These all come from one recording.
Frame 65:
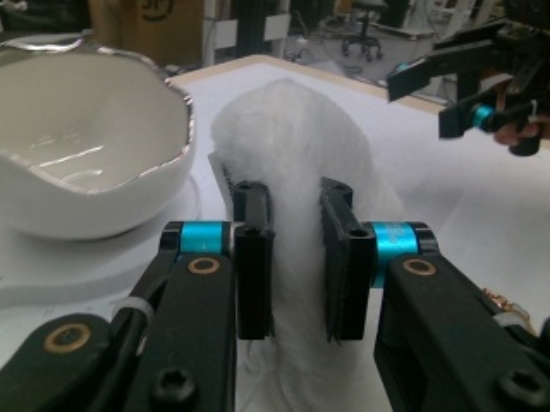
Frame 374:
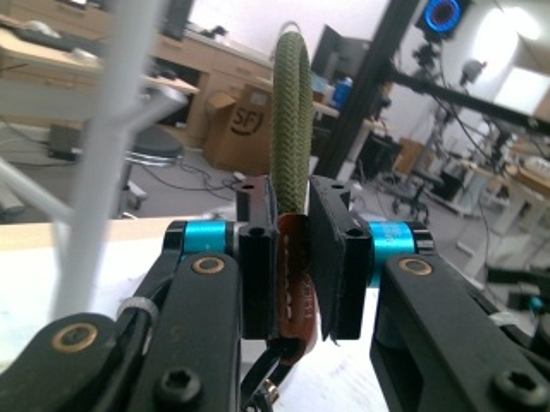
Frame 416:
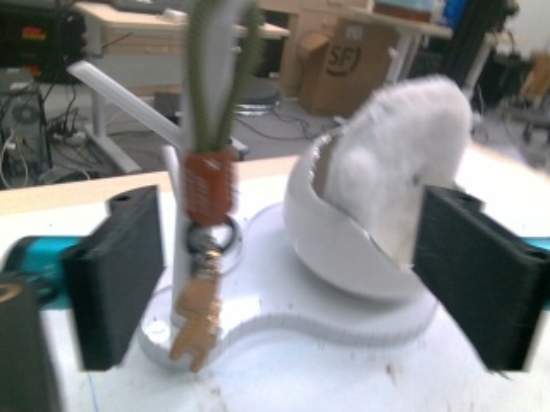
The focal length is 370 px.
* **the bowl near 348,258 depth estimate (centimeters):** 24
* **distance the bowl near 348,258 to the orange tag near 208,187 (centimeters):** 11
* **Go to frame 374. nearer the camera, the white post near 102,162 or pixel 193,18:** white post near 102,162
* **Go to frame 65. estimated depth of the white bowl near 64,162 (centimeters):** 26
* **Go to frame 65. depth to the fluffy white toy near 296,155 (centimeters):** 11
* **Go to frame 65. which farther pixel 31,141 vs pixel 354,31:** pixel 354,31
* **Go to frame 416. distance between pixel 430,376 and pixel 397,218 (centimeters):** 11
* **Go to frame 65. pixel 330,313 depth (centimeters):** 9
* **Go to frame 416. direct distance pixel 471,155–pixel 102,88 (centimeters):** 64
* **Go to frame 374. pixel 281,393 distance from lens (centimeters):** 31
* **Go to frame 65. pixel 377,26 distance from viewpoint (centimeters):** 409
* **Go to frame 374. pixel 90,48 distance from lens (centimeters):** 141
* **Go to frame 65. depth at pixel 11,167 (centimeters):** 17
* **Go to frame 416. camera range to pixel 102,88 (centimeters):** 14
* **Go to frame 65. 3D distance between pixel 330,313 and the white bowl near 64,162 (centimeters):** 24
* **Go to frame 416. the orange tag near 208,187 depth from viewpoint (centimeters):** 16
